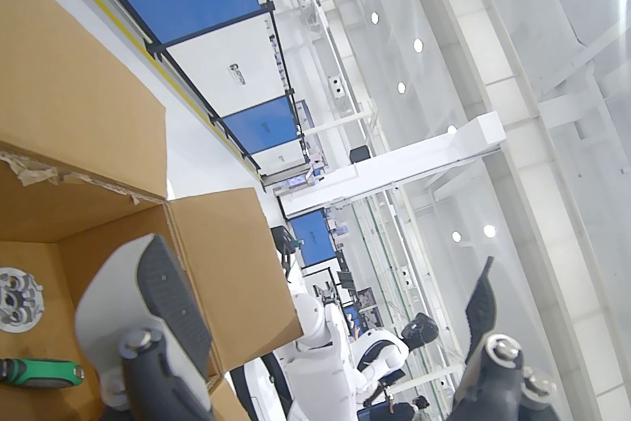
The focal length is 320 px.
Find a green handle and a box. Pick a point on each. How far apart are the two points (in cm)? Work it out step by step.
Green handle: at (22, 373), depth ≈ 27.4 cm
Box: at (31, 154), depth ≈ 20.7 cm
Gap in the image plane ≈ 19.7 cm
Depth gap = 27.4 − 20.7 = 6.7 cm
Straight-line distance = √(gap in the image plane² + depth gap²) = √(19.7² + 6.7²) = 20.8 cm
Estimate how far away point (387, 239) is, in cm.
736.2
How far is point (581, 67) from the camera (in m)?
3.986
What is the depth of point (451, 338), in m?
6.792
